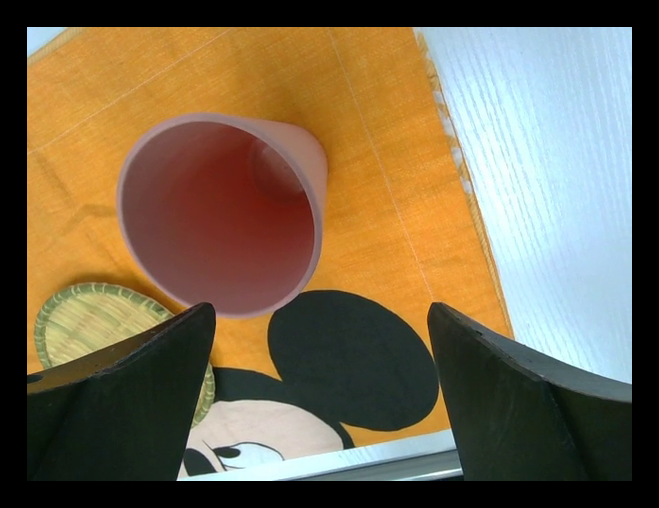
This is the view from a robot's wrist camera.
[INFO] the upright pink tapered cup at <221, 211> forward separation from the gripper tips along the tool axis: 3 in
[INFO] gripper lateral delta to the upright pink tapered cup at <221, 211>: left by 2 in
